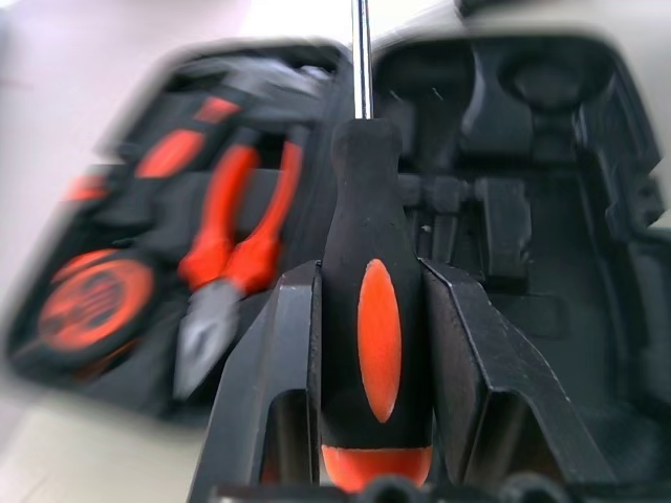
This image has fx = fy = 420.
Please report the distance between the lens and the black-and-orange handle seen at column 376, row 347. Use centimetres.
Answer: 7.5 centimetres
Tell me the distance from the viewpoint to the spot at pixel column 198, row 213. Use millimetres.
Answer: 220 millimetres
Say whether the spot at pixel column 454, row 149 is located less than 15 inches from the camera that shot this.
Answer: Yes
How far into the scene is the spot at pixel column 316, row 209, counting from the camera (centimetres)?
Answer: 20.1 centimetres
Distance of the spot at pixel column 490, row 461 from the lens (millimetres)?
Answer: 61 millimetres
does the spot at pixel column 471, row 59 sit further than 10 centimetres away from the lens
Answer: Yes
